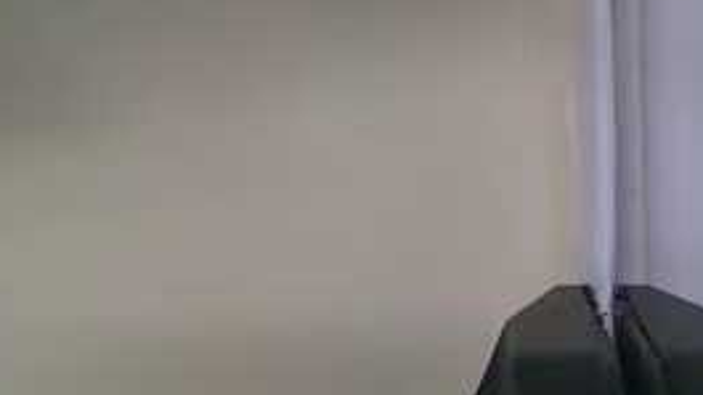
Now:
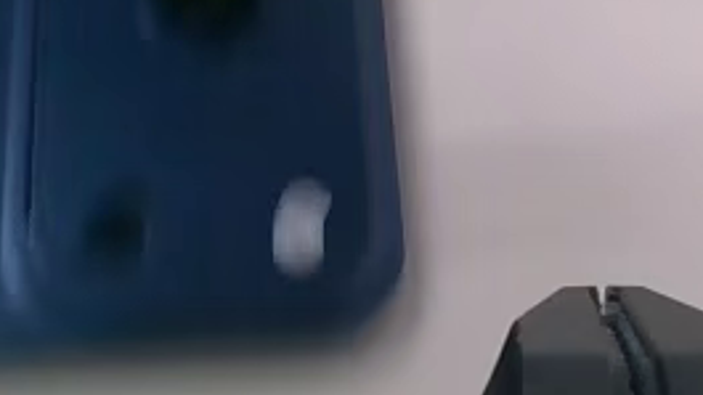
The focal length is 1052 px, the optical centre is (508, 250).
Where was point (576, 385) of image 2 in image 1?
on the gripper
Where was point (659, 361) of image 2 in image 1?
on the gripper
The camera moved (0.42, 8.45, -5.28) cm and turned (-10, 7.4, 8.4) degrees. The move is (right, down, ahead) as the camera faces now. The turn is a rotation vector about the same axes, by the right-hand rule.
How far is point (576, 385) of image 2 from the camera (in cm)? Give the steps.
In image 1: it moves with the camera, so can't triangulate
Depth ≈ 7.3 cm
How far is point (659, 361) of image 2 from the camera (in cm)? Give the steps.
In image 1: it moves with the camera, so can't triangulate
Depth ≈ 7.4 cm
